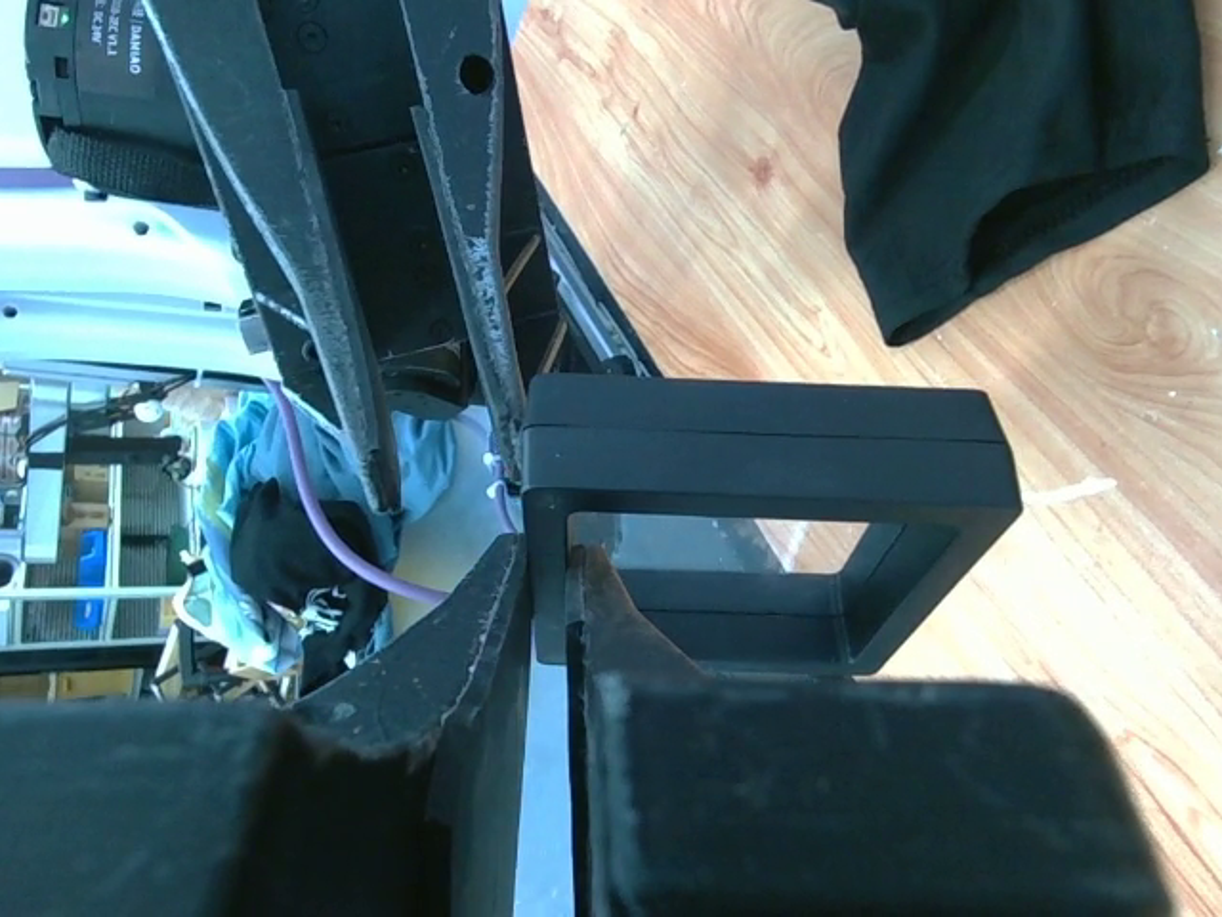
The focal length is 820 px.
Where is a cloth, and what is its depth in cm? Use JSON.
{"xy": [1022, 128], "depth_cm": 25.7}
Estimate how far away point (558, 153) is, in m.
0.57
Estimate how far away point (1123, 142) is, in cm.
24.2
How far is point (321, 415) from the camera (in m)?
0.19
